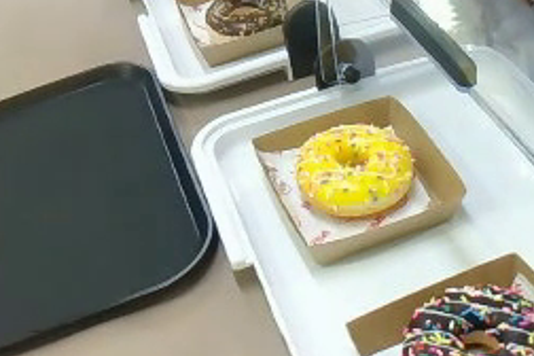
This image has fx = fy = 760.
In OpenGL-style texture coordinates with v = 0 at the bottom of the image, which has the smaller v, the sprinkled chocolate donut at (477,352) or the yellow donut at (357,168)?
The sprinkled chocolate donut
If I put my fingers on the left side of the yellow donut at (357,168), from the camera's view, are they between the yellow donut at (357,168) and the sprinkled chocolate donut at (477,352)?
No
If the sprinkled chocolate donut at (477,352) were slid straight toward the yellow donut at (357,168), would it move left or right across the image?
Left
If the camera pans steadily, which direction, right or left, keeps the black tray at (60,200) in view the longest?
Left
